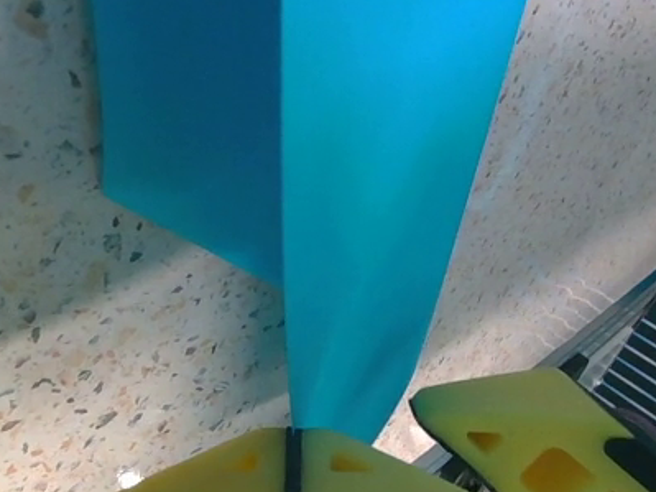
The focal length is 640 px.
depth reading for the spot at [102, 489] (cm) = 13
3D dist the spot at [92, 140] to the spot at [203, 395] (cm) = 7
the spot at [25, 162] z-depth (cm) = 8
